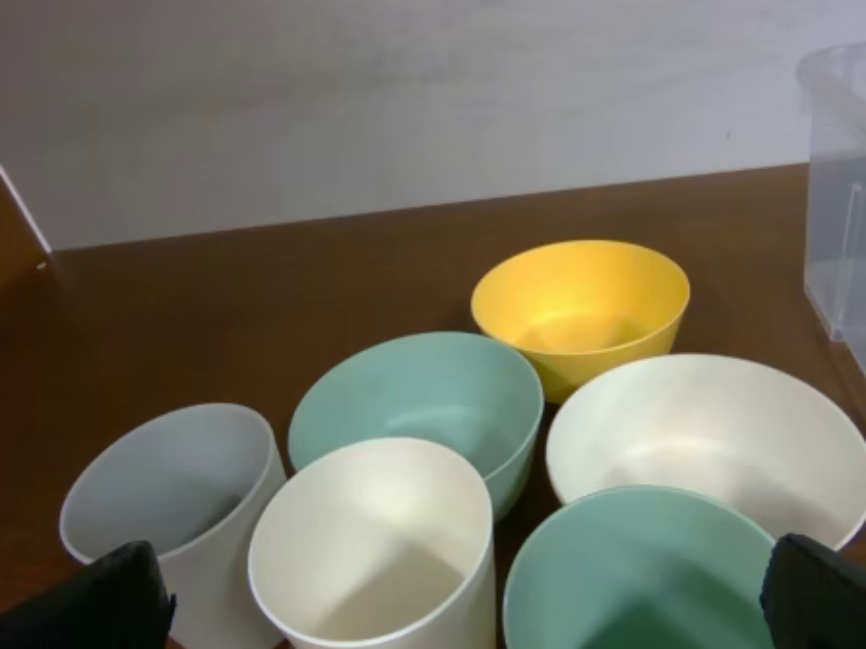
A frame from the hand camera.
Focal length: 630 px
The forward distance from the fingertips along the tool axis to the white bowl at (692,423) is 18.0 cm.
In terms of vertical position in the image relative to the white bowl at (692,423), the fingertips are further down.
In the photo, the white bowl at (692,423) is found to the right of the gripper.
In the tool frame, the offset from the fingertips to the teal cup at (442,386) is 1.7 cm to the left, 9.7 cm down and 23.1 cm forward.
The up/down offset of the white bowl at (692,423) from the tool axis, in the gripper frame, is 8.9 cm down.
